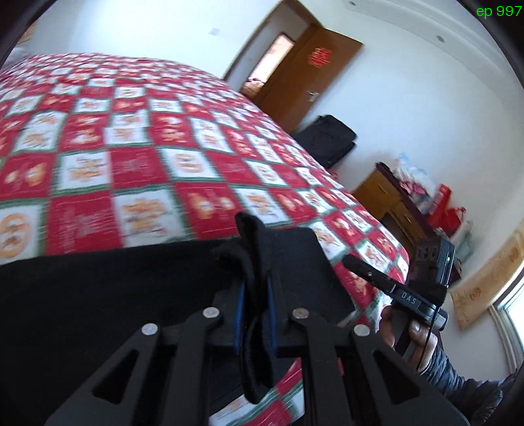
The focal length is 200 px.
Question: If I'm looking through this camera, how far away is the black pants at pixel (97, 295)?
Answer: 0.11 m.

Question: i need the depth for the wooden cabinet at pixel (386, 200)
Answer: 1.31 m.

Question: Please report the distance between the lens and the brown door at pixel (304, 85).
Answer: 2.10 m.

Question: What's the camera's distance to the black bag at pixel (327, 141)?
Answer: 2.02 m.

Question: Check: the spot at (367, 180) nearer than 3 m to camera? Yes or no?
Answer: Yes.

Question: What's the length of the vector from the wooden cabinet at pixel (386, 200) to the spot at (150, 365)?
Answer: 1.65 m.

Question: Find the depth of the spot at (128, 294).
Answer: 0.13 m.

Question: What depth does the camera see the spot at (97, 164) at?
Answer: 0.20 m.

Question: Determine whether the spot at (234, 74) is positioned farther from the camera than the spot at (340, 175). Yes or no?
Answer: Yes.

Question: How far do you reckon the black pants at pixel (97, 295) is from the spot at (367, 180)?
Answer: 1.69 m.

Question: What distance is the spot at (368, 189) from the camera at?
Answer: 1.40 m.

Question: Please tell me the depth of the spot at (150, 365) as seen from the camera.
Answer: 0.05 m.

